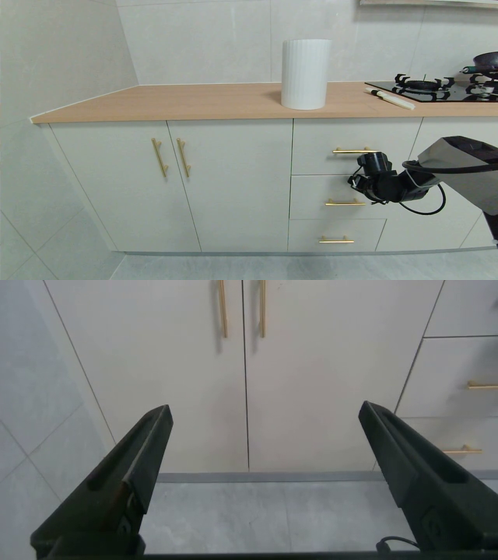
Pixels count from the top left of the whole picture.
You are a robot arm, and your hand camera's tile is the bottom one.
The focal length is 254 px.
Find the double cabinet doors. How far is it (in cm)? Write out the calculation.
Location: (312, 373)
Endpoints: (87, 375), (406, 375)
Size in the image = 406 - 87 = 319 px
True size: about 79.9 cm
Distance from the camera = focal length * true size / size in the image = 254 * 79.9 / 319 = 63.6 cm
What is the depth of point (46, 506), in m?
0.545
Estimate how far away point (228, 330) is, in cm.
56.1
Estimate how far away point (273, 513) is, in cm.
86.7
